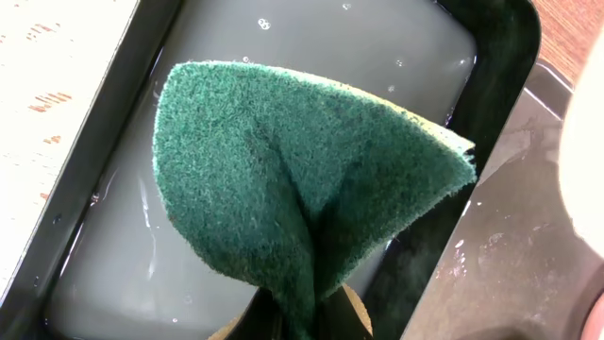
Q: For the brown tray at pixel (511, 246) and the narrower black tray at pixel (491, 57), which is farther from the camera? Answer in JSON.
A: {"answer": "brown tray"}
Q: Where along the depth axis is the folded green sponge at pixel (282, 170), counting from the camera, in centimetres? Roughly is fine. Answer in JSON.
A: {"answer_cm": 8}
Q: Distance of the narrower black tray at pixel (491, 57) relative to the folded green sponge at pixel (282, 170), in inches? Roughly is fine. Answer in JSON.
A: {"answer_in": 7}
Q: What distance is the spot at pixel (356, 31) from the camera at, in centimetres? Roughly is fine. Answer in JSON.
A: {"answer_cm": 18}
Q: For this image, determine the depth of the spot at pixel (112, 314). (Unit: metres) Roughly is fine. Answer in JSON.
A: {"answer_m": 0.16}
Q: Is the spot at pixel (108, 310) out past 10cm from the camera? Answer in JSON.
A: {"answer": true}
